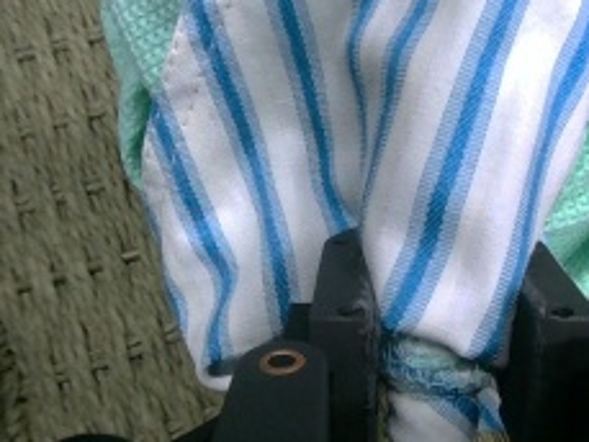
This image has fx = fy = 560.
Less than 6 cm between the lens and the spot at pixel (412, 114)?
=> No
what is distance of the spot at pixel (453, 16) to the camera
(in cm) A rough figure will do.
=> 7 cm
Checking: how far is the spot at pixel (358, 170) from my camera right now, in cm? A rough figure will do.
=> 9 cm
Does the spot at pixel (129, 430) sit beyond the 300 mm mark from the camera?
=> No
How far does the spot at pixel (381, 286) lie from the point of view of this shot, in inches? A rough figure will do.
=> 3 in
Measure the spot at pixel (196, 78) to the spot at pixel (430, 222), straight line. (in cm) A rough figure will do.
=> 5 cm
